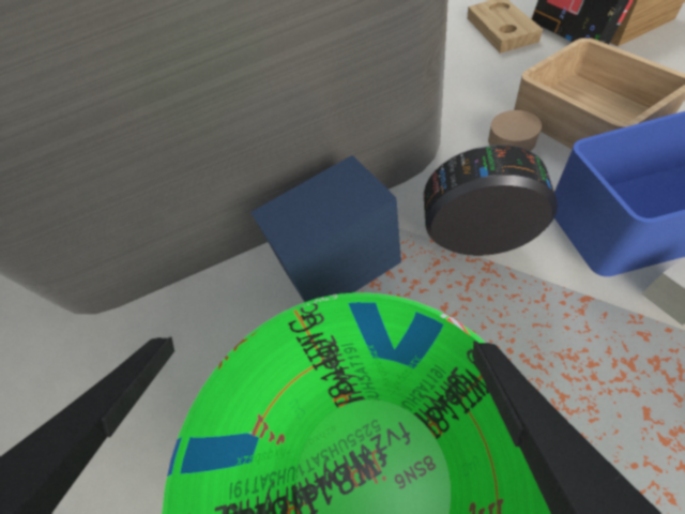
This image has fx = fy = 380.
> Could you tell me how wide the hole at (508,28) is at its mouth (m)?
0.02
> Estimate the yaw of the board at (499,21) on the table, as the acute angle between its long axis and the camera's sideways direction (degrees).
77
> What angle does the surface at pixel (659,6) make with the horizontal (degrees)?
90
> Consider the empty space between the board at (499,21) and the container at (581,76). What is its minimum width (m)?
0.07
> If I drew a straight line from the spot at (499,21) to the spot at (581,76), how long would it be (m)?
0.13
